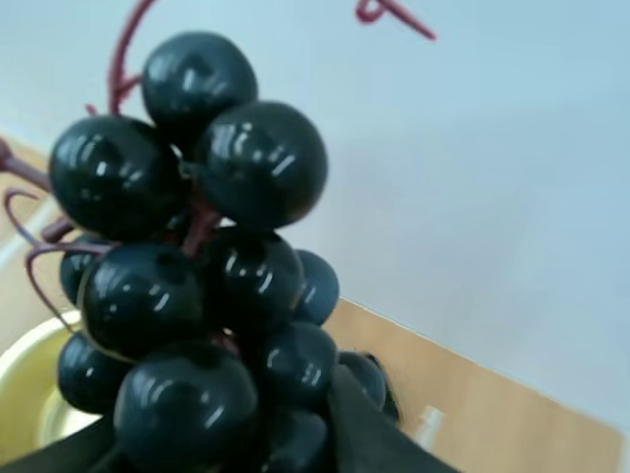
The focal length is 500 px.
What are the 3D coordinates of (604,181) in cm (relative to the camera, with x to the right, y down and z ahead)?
(14.1, -2.7, 24.1)

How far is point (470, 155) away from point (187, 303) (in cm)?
22.1

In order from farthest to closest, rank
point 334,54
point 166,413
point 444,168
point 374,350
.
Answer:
point 374,350 → point 444,168 → point 334,54 → point 166,413

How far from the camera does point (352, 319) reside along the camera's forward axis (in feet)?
1.572

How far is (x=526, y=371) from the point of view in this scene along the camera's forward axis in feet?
1.407

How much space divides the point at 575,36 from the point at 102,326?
0.667ft

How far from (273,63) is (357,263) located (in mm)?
195

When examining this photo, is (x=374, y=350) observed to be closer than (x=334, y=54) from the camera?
No

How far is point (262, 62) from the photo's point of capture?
0.297 metres

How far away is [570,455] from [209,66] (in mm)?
458

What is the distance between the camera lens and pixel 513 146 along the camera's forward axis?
253 millimetres

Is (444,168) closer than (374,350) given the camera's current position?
Yes

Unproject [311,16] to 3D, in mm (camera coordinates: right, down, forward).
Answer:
(-2, -112, 254)

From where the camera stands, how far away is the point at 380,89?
268 millimetres

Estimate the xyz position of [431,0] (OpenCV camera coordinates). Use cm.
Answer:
(5.0, -10.2, 21.6)

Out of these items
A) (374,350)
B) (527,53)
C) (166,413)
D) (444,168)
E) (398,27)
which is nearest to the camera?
(166,413)

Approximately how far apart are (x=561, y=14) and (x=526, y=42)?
0.018 metres

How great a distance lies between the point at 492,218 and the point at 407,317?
18.3 centimetres

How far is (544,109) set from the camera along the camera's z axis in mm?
229

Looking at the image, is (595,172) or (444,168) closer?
(595,172)

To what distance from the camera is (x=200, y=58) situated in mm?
88

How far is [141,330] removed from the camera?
0.084m

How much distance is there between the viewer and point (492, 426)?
427 millimetres
